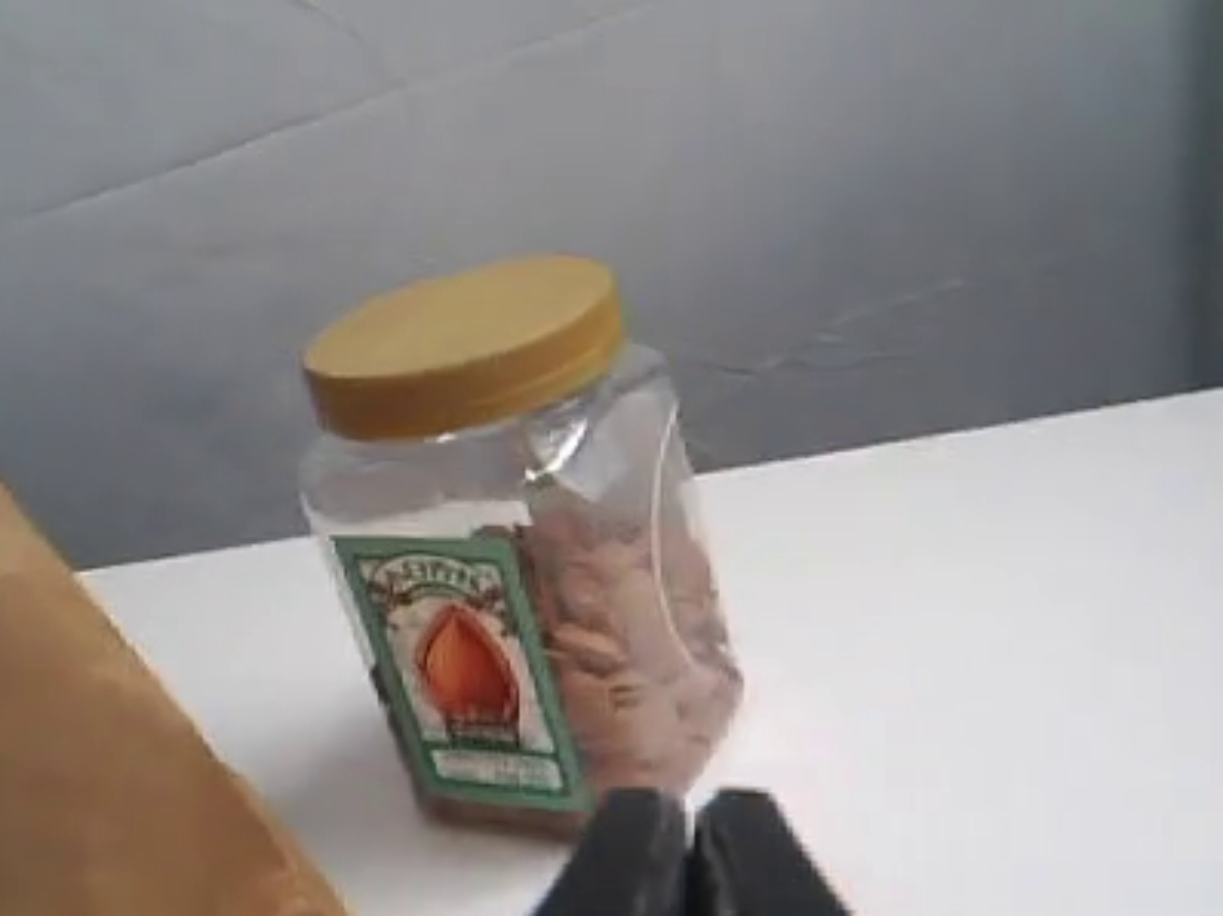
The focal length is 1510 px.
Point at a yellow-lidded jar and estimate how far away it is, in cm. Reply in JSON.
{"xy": [496, 474], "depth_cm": 44.0}
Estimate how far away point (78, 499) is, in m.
1.10
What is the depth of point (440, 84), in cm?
94.1
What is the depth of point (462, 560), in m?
0.45
